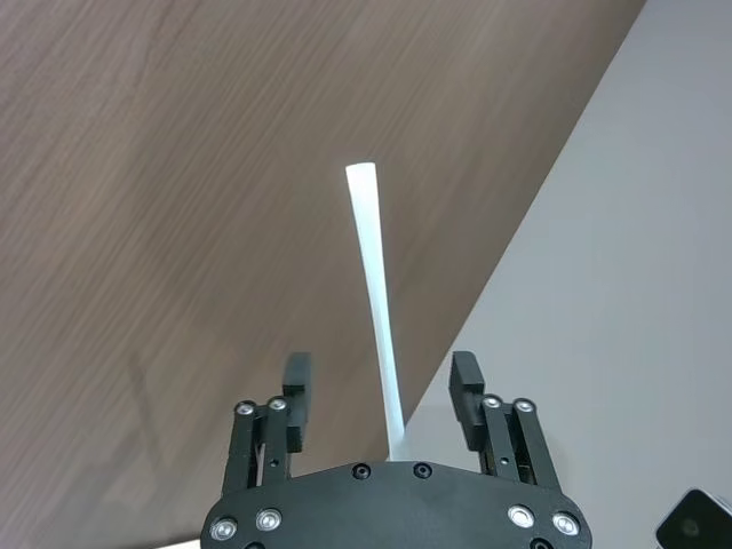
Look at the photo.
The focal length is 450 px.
Q1. Is point (360, 323) nearer the camera than point (437, 493) is?
A1. No.

Q2. Report the depth value at point (34, 411). Measure in cm. Round it. Don't use digits.
A2. Twenty-four centimetres.

Q3. Point (595, 344) is how far from point (437, 493) in cm? Round it. Don't use digits.
A3. Sixty-seven centimetres.

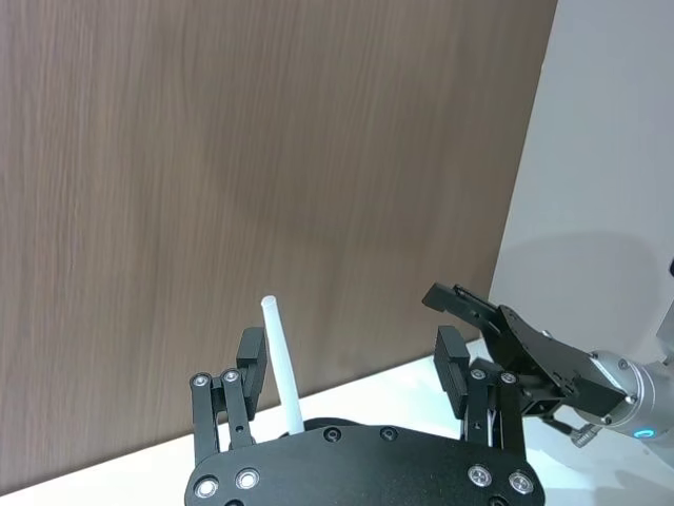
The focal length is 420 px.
Q4. Is point (558, 247) nearer the camera than point (7, 123) is?
A4. No.

Q5. Report the depth value at point (432, 19). Measure in cm. Round it. Don't use digits.
A5. Fifty centimetres.

Q6. Point (268, 273) is how far from point (48, 109) in cm? Round it. Don't use digits.
A6. Twenty-two centimetres.

